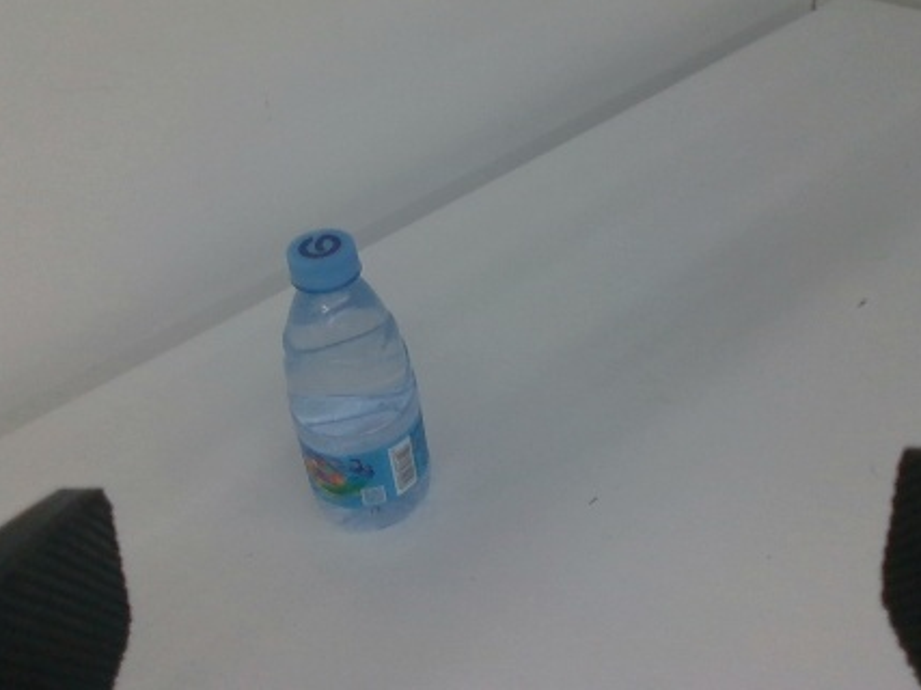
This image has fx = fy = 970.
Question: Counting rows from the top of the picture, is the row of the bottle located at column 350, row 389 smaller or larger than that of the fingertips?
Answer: smaller

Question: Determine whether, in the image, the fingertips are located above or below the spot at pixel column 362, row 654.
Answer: above

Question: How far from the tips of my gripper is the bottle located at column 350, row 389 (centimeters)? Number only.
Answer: 34.6

